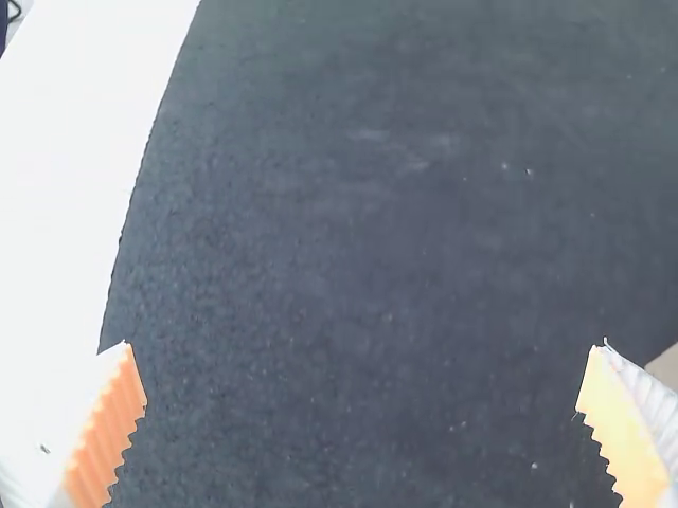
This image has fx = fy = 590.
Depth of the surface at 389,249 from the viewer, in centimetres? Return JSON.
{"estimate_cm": 40.6}
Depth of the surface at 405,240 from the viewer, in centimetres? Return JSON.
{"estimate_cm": 40.9}
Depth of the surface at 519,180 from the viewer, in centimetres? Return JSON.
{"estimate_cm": 43.6}
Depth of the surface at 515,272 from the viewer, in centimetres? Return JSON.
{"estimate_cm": 40.2}
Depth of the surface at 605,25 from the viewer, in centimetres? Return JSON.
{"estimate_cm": 53.4}
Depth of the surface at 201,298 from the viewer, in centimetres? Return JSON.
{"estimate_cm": 38.4}
